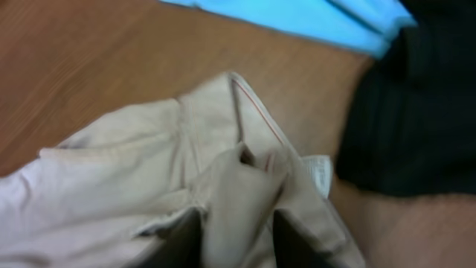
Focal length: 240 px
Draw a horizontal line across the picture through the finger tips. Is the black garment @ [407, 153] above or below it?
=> above
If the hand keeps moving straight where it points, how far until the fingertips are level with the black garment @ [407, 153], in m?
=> about 0.078 m
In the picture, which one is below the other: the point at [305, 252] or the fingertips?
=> the point at [305, 252]
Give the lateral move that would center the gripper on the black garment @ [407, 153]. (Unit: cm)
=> right 12.2 cm
